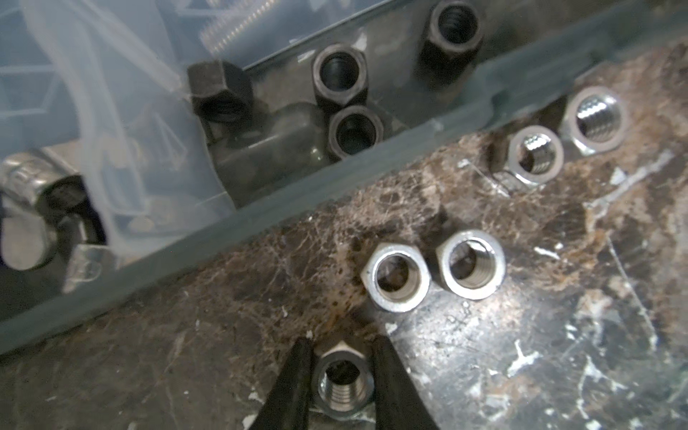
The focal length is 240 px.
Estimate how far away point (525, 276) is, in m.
0.099
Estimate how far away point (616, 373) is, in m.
0.097
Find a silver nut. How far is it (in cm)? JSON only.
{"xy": [471, 260], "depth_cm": 9.9}
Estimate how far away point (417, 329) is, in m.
0.099
